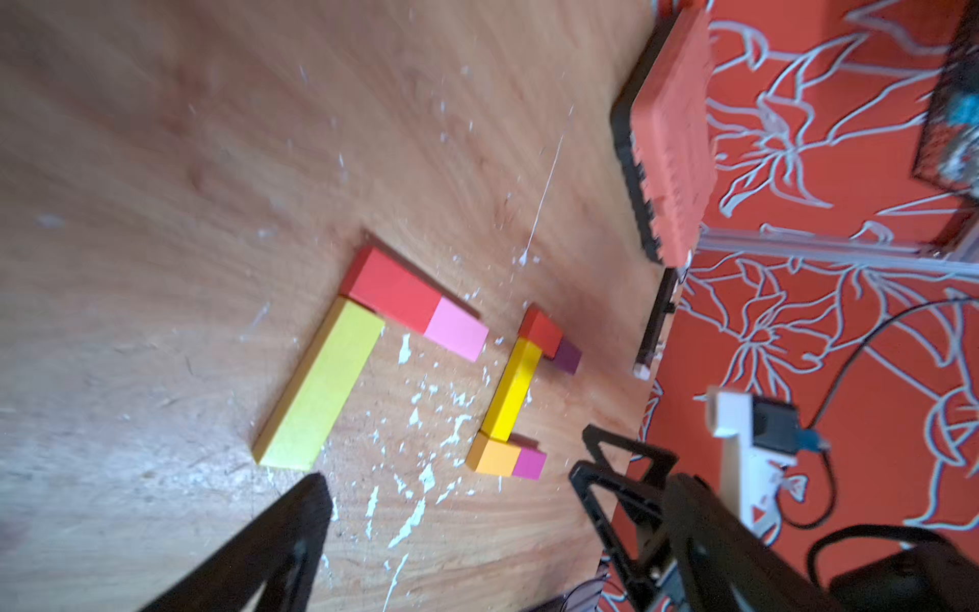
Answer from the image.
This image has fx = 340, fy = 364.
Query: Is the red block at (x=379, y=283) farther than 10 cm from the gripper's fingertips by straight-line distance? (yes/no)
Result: yes
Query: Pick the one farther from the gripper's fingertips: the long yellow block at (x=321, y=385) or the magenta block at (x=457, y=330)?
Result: the magenta block
